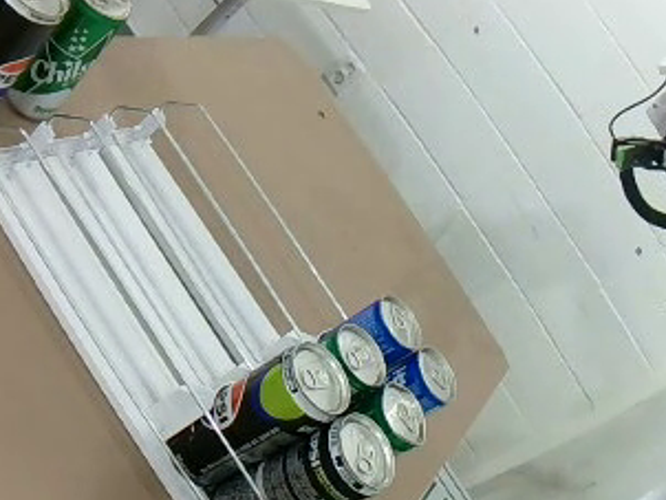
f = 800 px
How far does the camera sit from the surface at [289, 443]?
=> 51.3 cm
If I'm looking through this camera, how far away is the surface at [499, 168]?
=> 208.4 cm
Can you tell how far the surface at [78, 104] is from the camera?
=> 71.5 cm
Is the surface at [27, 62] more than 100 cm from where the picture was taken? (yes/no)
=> No
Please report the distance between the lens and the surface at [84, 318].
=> 57.4 cm
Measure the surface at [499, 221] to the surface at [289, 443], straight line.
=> 167.5 cm
